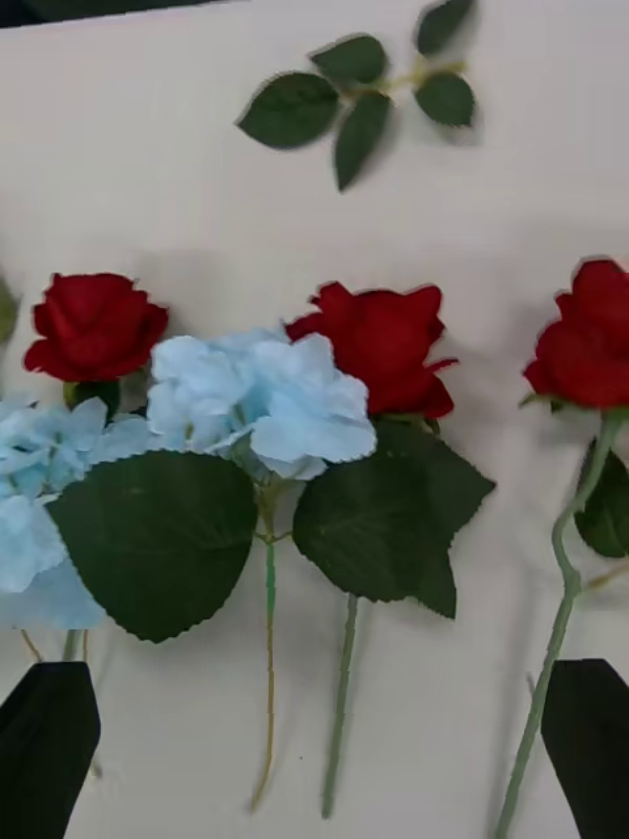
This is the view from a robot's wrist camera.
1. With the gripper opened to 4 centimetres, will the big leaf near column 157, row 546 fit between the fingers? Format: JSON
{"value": false}
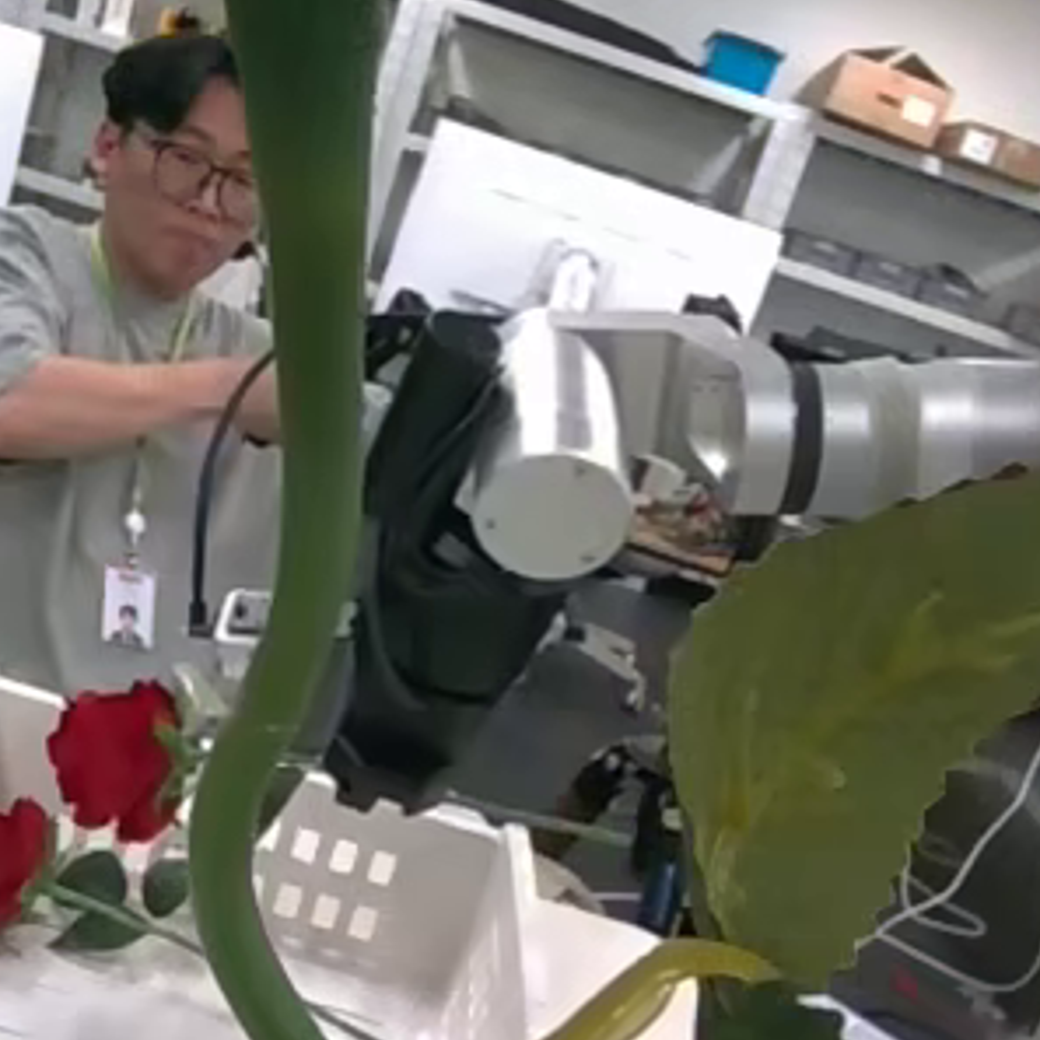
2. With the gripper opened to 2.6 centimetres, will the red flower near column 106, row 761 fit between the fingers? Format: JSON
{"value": false}
